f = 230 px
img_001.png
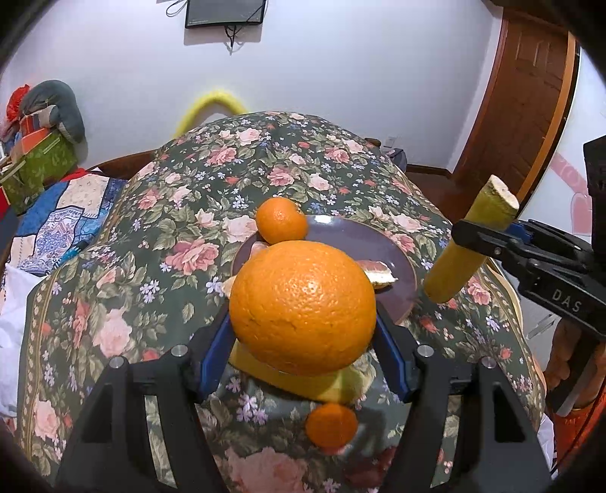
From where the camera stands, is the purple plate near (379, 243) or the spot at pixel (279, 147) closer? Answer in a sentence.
Depth-wise, of the purple plate near (379, 243) and the spot at pixel (279, 147), the nearer is the purple plate near (379, 243).
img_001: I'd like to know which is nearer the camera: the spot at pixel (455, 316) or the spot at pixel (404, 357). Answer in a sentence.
Weighing the spot at pixel (455, 316) against the spot at pixel (404, 357) for camera distance, the nearer is the spot at pixel (404, 357).
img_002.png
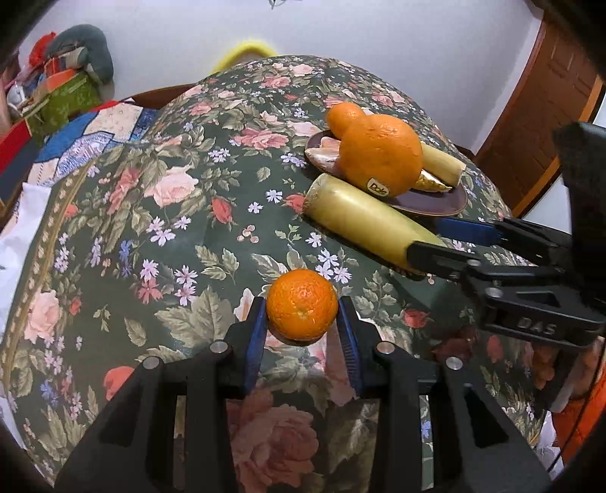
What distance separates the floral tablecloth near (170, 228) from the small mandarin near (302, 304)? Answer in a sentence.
The direct distance between the floral tablecloth near (170, 228) and the small mandarin near (302, 304) works out to 10.2 cm.
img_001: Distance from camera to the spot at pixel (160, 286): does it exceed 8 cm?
Yes
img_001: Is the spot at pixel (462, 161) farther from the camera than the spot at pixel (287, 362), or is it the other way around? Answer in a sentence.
For the spot at pixel (462, 161) versus the spot at pixel (287, 362), the deeper object is the spot at pixel (462, 161).
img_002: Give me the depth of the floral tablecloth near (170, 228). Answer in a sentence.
As far as I can tell, the floral tablecloth near (170, 228) is 13.8 cm from the camera.
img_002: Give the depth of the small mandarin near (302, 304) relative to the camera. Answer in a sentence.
The range from the camera to the small mandarin near (302, 304) is 10.4 cm.
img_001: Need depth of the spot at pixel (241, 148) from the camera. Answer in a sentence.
The spot at pixel (241, 148) lies at roughly 44.1 cm from the camera.
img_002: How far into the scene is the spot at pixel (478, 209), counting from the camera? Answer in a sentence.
Looking through the camera, the spot at pixel (478, 209) is about 25.1 cm away.
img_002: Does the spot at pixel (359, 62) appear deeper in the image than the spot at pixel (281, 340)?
Yes
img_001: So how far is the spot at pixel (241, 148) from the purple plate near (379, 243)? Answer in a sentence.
The direct distance between the spot at pixel (241, 148) and the purple plate near (379, 243) works out to 33.7 cm.
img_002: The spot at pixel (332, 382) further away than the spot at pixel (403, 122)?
No
